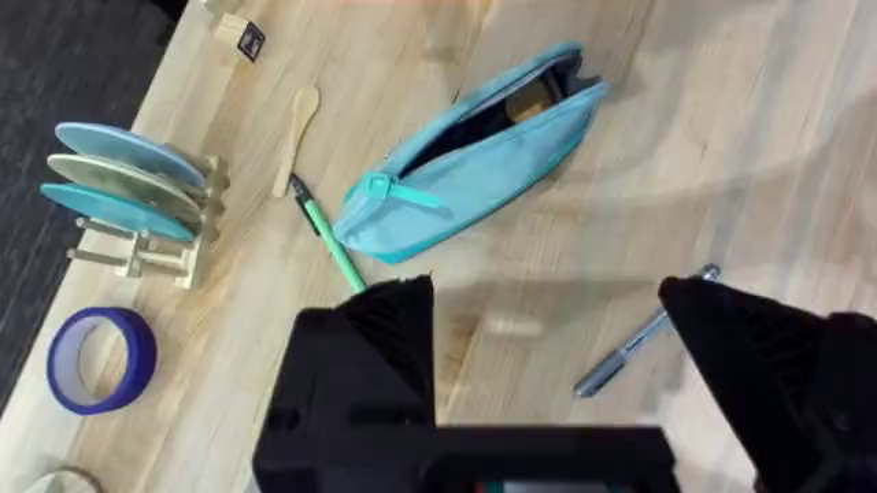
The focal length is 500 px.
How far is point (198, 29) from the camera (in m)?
0.517
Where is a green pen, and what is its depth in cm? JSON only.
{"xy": [303, 196], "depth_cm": 45.4}
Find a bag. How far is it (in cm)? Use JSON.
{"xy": [491, 145], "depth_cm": 34.0}
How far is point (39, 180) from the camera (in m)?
1.635
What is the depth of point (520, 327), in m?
0.406
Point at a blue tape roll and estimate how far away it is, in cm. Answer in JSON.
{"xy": [71, 392], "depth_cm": 46.2}
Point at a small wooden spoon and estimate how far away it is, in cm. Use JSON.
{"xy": [306, 103], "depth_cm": 47.4}
